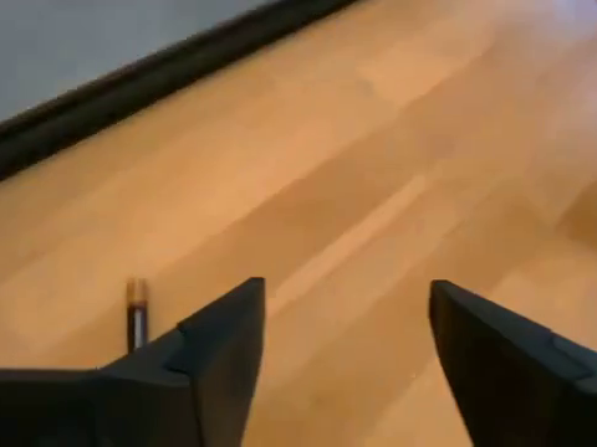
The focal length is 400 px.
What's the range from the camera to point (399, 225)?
Maybe 27.2cm.

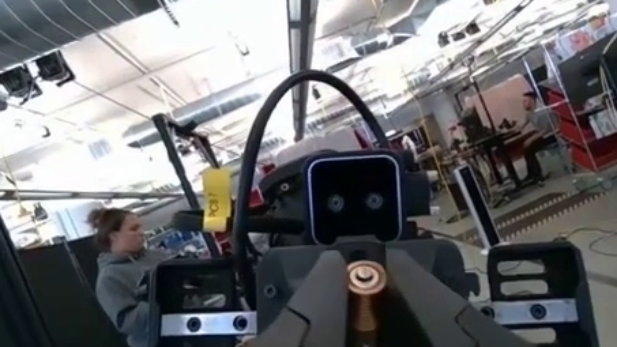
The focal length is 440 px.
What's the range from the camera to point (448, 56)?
Maybe 519.1cm.

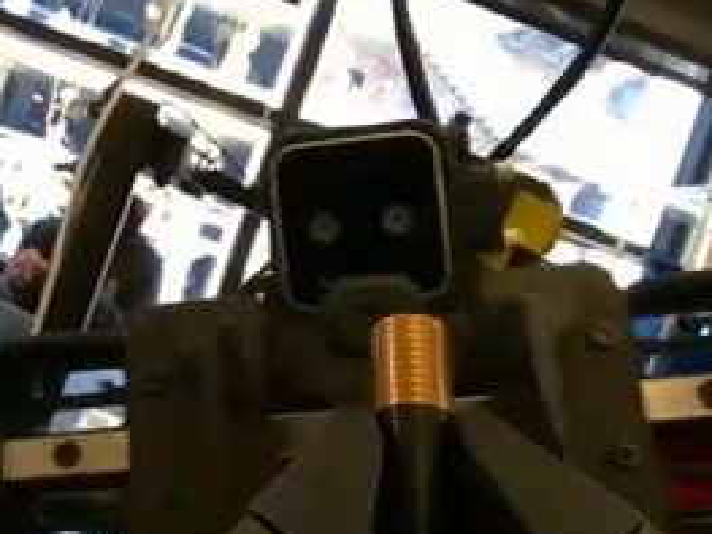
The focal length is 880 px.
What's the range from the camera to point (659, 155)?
Maybe 331.4cm.

